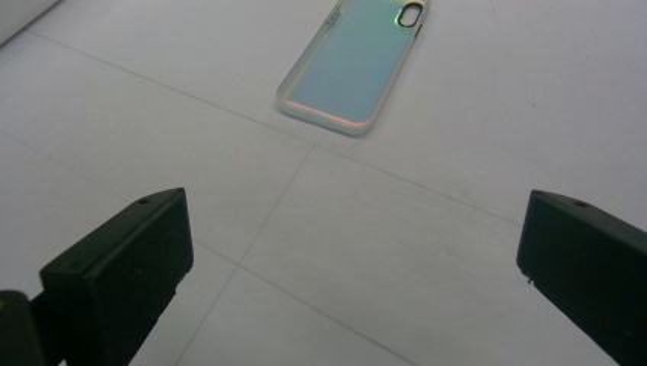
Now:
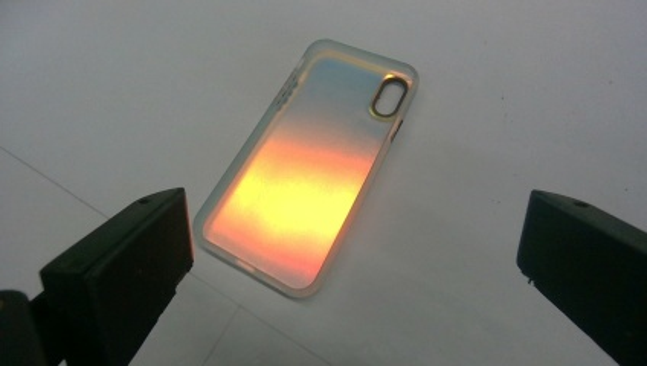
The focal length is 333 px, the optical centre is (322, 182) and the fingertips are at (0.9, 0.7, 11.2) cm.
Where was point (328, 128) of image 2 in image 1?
[366, 37]
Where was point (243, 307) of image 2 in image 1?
[316, 144]
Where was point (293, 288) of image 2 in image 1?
[354, 126]
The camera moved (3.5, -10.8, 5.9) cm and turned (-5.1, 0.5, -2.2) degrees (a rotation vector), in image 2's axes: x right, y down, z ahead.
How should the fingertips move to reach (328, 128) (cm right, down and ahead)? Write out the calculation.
Match in image 1: (366, 37)
Lens distortion: small
With the camera's turn undone = (366, 37) rotated by (5.1, -0.5, 2.2) degrees = (371, 2)
Shift in y = 2 - 128 = -126 px
Pixels from centre = 2 - 182 = -180 px
Depth = (focal length · move down - pixels from centre · move ahead) / shift = (333 · (-10.8) - (-180) · 5.9) / (-126) = (-3596.4 - (-1062)) / (-126) = -2534.4 / (-126) = 20.1 cm
Right of the camera = (x - centre x) · depth / focal length = (328 - 322) · 20.1 / 333 = 0.4 cm
Down from the camera = (y - centre y) · depth / focal length = (128 - 182) · 20.1 / 333 = -3.3 cm
From the fingertips = (right, down, depth) - fingertips = (0.4, -3.3, 20.1) - (0.9, 0.7, 11.2) = (-0.5, -4.0, 8.9) cm
Between the fingers? no
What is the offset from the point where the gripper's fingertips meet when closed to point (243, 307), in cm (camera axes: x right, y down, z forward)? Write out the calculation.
Match in image 1: (316, 144)
Lens distortion: small
With the camera's turn undone = (316, 144) rotated by (5.1, -0.5, 2.2) degrees = (315, 113)
Shift in y = 113 - 307 = -194 px
Pixels from centre = 113 - 182 = -69 px
Depth = (focal length · move down - pixels from centre · move ahead) / shift = (333 · (-10.8) - (-69) · 5.9) / (-194) = (-3596.4 - (-407.1)) / (-194) = -3189.3 / (-194) = 16.4 cm
Right of the camera = (x - centre x) · depth / focal length = (243 - 322) · 16.4 / 333 = -3.9 cm
Down from the camera = (y - centre y) · depth / focal length = (307 - 182) · 16.4 / 333 = 6.2 cm
From the fingertips = (right, down, depth) - fingertips = (-3.9, 6.2, 16.4) - (0.9, 0.7, 11.2) = (-4.8, 5.5, 5.2) cm
Between the fingers? no
